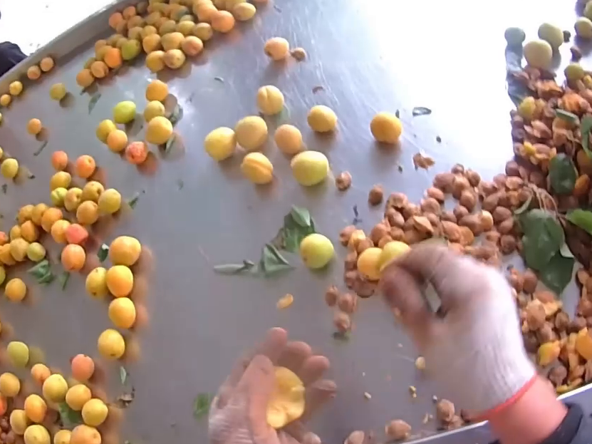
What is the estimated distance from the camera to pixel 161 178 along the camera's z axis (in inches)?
25.95

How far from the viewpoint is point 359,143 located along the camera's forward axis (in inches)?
22.39

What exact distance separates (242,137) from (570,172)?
1.386 ft

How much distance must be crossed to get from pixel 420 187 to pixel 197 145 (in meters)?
0.347

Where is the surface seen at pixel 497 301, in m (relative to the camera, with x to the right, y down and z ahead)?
(0.130, 0.049, 0.258)

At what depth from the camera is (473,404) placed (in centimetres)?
25.1

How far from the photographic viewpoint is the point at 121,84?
820 mm

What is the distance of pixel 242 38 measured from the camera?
0.765 m

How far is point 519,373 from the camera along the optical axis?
0.808ft

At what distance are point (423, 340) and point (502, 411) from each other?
74mm

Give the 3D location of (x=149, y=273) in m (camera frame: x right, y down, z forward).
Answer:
(-0.199, 0.067, 0.572)

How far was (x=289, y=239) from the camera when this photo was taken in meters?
0.526

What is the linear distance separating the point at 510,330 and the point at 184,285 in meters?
0.408

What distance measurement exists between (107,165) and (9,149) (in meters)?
0.383

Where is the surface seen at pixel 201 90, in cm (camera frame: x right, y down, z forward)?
(-15.9, -22.7, 71.5)

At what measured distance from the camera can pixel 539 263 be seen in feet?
1.358

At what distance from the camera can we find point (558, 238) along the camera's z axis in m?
0.416
